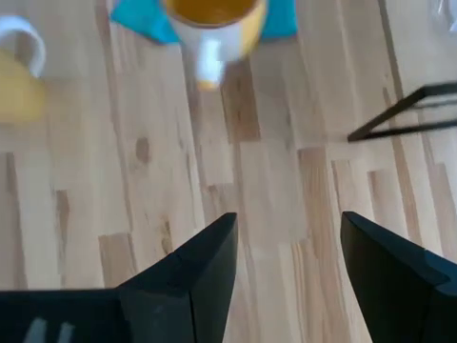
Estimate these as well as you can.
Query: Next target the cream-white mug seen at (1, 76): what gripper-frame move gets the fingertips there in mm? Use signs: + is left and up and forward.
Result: +274, +37, +223
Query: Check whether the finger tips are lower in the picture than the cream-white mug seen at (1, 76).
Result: yes
